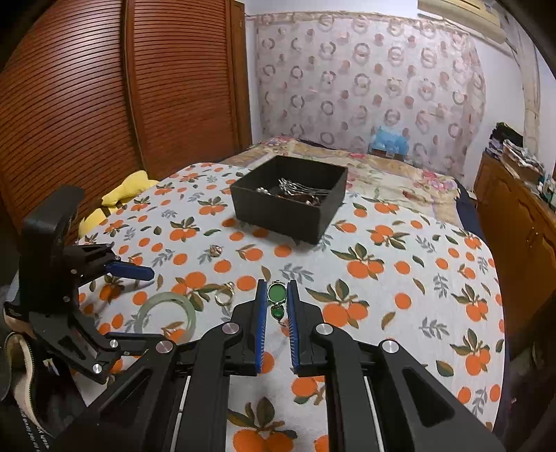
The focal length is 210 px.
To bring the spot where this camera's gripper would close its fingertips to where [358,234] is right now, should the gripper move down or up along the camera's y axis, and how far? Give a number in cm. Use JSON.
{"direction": "up", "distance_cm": 3.6}

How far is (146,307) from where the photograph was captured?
199 millimetres

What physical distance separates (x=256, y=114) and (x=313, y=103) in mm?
682

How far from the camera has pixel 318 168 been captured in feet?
1.087

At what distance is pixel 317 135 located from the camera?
2.025m

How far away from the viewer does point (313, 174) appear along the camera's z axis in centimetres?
34.0

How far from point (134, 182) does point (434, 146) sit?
2224 millimetres

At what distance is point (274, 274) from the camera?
23.4 centimetres

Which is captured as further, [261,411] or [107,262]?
[107,262]

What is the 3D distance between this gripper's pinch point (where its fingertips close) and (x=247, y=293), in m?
0.095

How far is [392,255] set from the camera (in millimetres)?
242

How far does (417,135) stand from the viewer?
1.512 meters

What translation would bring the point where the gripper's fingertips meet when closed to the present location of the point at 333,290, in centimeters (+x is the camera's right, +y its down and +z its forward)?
(5.8, 2.1, 8.3)

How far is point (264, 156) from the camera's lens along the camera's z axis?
1246 millimetres

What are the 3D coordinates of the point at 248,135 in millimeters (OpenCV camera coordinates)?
(-323, -1135, 2248)

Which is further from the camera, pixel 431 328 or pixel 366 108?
pixel 366 108

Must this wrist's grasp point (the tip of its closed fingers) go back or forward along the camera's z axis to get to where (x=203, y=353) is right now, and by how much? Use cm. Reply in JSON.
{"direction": "back", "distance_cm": 6.6}

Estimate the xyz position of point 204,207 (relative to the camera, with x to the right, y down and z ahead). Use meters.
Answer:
(-0.122, -0.045, 0.347)

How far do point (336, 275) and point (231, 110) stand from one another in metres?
1.377

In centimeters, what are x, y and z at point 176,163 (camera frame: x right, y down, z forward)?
(-52.9, -37.7, 100.0)

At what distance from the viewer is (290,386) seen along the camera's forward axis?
141mm

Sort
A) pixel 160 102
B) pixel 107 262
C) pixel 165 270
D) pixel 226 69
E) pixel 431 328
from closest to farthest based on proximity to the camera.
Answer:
pixel 431 328 < pixel 107 262 < pixel 165 270 < pixel 160 102 < pixel 226 69

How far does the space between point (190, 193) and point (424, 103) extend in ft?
6.784

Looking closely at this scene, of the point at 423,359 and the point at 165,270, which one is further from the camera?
the point at 165,270

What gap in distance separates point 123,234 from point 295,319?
1.168 feet

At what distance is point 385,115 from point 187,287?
2.119m

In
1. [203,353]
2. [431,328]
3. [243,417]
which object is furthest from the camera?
[431,328]
